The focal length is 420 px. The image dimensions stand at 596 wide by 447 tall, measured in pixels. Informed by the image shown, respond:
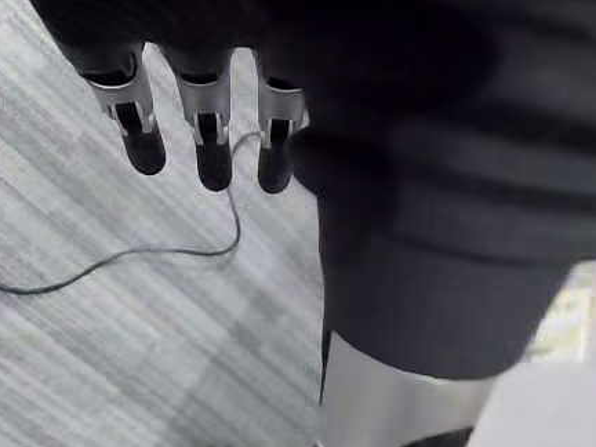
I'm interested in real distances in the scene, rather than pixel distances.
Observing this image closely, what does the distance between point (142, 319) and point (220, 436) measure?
0.221 meters

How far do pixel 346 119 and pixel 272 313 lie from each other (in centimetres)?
70.7

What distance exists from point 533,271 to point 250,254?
2.299 feet

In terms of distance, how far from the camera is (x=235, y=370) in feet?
2.213

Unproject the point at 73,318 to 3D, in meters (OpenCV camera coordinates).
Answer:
(-0.315, 0.132, 0.572)

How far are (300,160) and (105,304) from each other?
0.618m

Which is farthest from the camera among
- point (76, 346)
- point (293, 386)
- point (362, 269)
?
point (293, 386)

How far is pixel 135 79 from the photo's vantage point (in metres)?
0.117

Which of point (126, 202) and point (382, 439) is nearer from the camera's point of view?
point (382, 439)

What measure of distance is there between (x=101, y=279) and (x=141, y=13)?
617 millimetres

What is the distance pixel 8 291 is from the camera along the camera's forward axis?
53.9 cm

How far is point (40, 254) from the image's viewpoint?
22.50 inches

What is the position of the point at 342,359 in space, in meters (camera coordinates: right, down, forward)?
(0.008, 0.025, 0.076)

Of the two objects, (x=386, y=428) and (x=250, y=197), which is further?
(x=250, y=197)

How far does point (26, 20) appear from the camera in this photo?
2.092 feet

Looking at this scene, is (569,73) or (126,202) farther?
(126,202)

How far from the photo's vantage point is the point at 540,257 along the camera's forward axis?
0.056 m

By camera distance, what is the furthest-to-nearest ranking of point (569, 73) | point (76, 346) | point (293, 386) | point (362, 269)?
point (293, 386) → point (76, 346) → point (362, 269) → point (569, 73)

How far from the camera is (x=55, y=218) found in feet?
1.947

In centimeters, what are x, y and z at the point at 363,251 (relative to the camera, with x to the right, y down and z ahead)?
(1.0, 0.4, 6.3)

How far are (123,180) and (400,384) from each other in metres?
0.666

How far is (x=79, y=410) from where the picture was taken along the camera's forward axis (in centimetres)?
54.5

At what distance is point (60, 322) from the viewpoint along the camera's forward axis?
0.561 m
